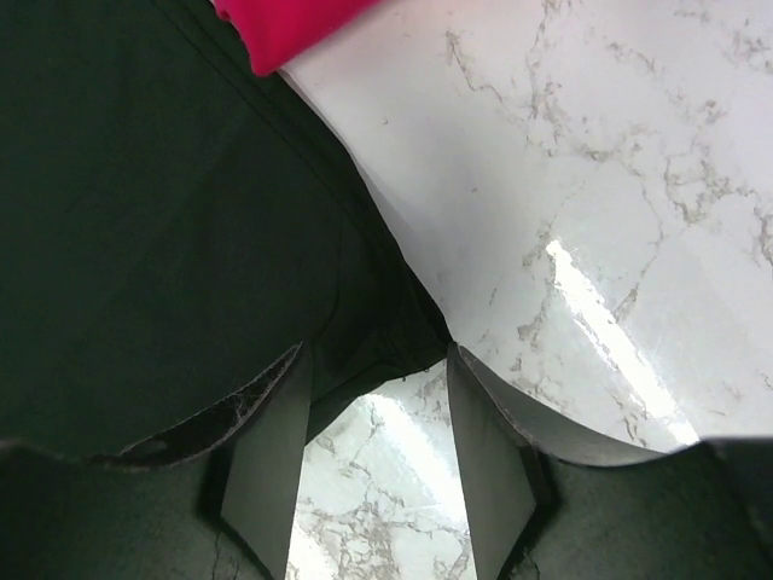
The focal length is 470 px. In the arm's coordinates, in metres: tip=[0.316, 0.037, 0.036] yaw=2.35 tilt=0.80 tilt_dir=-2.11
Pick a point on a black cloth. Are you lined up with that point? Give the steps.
Black cloth: pixel (191, 228)
Where the gripper would land, going straight down: (395, 341)
Error right in the image ≈ -0.082 m
Error up in the image ≈ 0.043 m
Image right, in the arm's axes = (cos(yaw), sin(yaw)) = (cos(2.35), sin(2.35)) = (-0.703, 0.711)
Image up, in the arm's axes = (-sin(yaw), cos(yaw)) = (-0.711, -0.703)
Move = error right * image right + error up * image up = -0.082 * (-0.703, 0.711) + 0.043 * (-0.711, -0.703) = (0.027, -0.089) m
Target = tip + move = (0.316, 0.037) + (0.027, -0.089) = (0.343, -0.052) m
Length of the move = sqrt(0.027^2 + (-0.089)^2) = 0.093 m
Lined up (within 0.02 m)? 0.093 >= 0.02, so no
